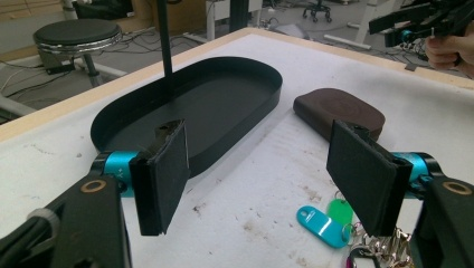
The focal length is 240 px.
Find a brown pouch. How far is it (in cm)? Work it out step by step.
Pixel: (328, 104)
Edge pixels: (296, 114), (382, 114)
Size in the image = 382 − 296 = 86 px
Physical size ≈ 11.0 cm
Depth = focal length × physical size / size in the image = 240 × 11.0 / 86 = 30.7 cm
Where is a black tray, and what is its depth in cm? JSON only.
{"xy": [224, 95], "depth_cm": 39.1}
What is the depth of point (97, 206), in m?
0.061
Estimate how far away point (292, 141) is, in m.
0.310
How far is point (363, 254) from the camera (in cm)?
19.7
